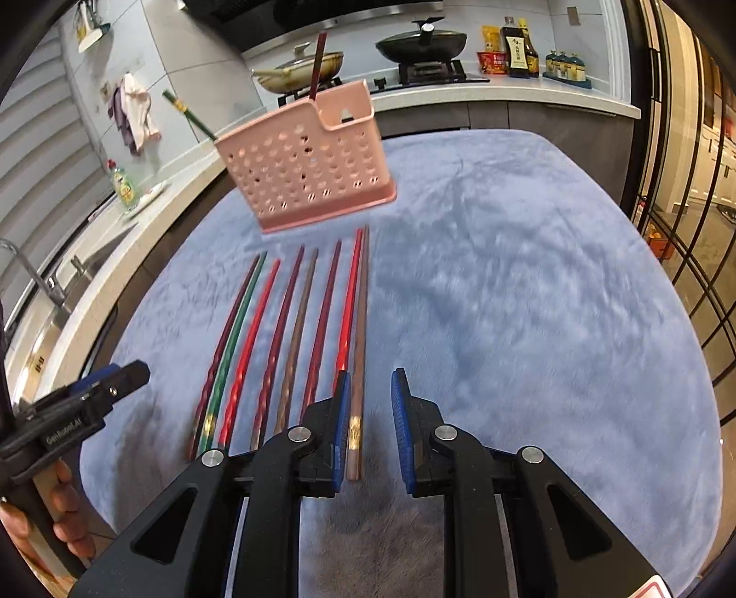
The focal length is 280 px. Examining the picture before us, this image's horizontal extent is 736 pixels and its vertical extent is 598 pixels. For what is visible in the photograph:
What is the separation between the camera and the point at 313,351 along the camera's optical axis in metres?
0.208

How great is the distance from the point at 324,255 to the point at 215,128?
914 mm

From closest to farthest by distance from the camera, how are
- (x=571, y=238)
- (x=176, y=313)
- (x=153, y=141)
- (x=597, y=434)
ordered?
1. (x=597, y=434)
2. (x=571, y=238)
3. (x=176, y=313)
4. (x=153, y=141)

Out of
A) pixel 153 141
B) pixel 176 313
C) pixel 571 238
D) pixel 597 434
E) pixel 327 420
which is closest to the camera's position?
pixel 327 420

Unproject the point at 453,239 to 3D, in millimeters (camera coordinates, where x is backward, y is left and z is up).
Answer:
(-246, -76, 63)

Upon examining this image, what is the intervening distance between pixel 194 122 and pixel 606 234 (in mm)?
456

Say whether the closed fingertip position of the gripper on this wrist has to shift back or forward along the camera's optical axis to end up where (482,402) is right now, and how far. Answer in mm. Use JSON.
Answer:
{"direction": "forward", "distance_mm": 22}

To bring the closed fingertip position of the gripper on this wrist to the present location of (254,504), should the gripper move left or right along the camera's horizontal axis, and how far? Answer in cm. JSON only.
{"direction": "left", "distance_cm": 2.7}

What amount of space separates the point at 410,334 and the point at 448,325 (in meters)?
0.027

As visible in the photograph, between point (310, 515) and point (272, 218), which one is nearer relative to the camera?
point (310, 515)

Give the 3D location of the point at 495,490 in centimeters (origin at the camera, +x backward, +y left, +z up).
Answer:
(-6.3, -3.6, -5.1)

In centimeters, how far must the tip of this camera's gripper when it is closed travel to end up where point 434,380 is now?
5.7

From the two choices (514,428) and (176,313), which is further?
(176,313)

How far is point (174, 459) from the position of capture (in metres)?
0.174

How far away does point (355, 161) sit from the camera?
0.280 m

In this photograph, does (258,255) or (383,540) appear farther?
(258,255)

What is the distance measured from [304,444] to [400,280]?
17.5 centimetres

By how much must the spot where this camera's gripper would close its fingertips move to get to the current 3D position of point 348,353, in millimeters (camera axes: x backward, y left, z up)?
(-71, 16, 5)

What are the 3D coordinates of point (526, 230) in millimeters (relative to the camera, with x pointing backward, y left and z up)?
(-232, -147, 74)

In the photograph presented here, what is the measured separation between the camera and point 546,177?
0.934ft

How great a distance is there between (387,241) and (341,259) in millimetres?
47

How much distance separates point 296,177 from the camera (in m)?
0.291

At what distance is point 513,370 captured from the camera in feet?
0.515

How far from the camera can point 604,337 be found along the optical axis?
0.484ft

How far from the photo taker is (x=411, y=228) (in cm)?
27.3

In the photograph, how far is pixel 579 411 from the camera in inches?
4.98

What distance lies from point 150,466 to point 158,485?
0.083ft
